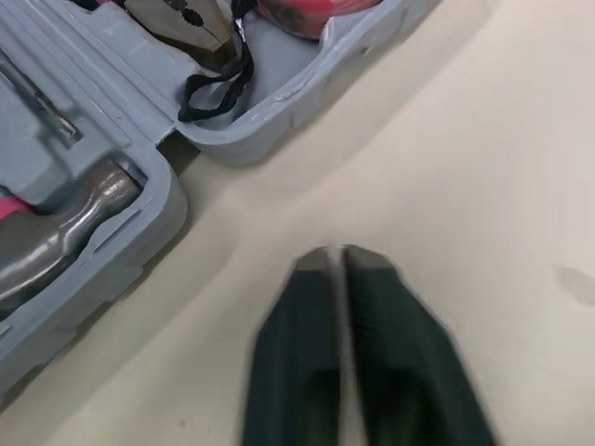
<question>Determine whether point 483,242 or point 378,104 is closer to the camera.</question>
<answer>point 483,242</answer>
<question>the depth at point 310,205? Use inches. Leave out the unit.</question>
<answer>4.4</answer>
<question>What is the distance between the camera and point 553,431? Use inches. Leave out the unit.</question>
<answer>3.3</answer>
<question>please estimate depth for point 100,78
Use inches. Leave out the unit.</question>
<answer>4.6</answer>
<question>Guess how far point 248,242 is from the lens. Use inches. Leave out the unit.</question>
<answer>4.3</answer>
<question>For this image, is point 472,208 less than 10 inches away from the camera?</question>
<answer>yes</answer>
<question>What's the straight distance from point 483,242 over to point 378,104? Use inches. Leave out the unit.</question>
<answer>2.2</answer>
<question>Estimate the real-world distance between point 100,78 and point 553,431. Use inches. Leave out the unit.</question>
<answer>6.2</answer>
